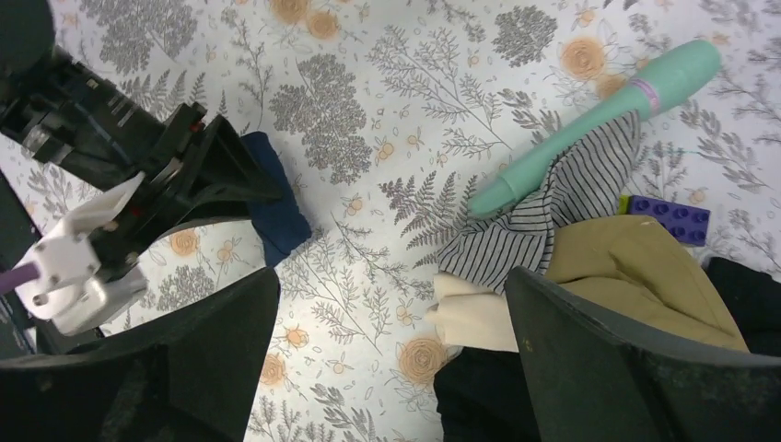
lateral move to align with the black garment at column 481, row 389 - right by 6.9cm
the black garment at column 481, row 389 axial distance ahead of gripper - 1.9cm
the blue cloth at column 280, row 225 left-right relation to gripper - left
the blue cloth forward offset from the jaw tips along the gripper's pointing direction - 12.8cm
